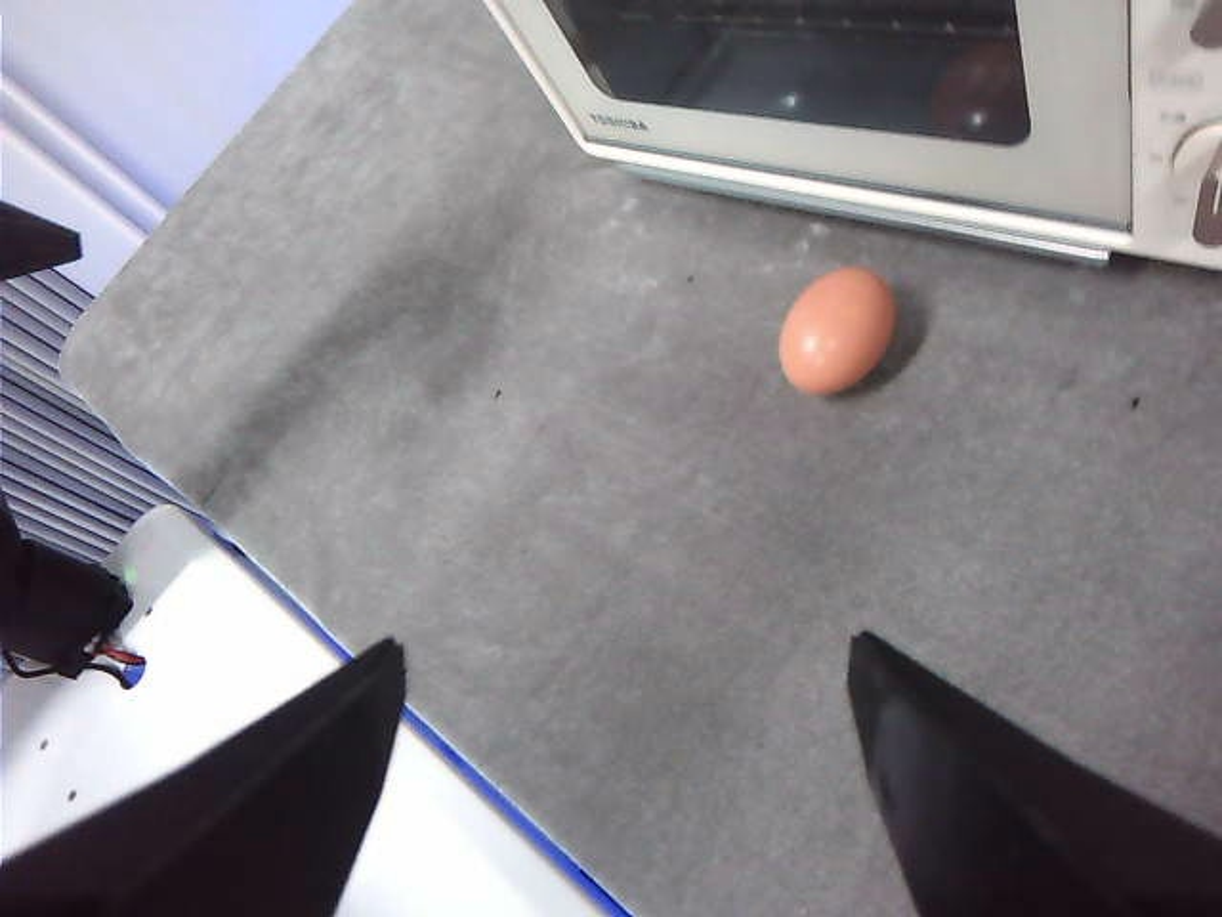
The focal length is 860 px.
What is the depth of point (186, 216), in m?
0.740
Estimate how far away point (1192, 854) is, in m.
0.069
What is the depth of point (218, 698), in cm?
46.3
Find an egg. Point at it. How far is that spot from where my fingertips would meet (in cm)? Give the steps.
Where the fingertips would meet: at (633, 662), depth ~ 12.3 cm
Egg: at (839, 333), depth ~ 35.0 cm
Forward = object depth - fingertip depth = 35.0 - 12.3 = 22.7 cm
Right of the fingertips ~ 8.5 cm
Down from the fingertips ~ -7.9 cm
Distance = sqrt(forward**2 + right**2 + down**2) = sqrt(22.7**2 + 8.5**2 + (-7.9)**2) = 25.5 cm
